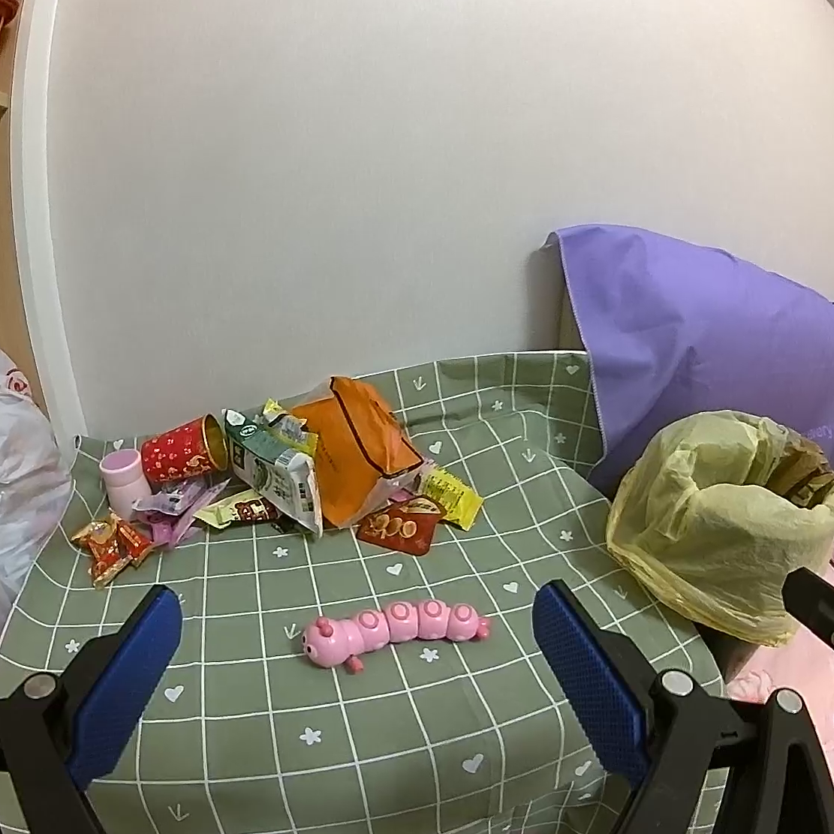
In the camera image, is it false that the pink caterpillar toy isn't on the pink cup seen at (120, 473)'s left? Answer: No.
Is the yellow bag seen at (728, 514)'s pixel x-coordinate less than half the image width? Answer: No.
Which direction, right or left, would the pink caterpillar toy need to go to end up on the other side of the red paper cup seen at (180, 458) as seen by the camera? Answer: Left.
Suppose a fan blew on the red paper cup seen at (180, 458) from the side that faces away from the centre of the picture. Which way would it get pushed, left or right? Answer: Right.
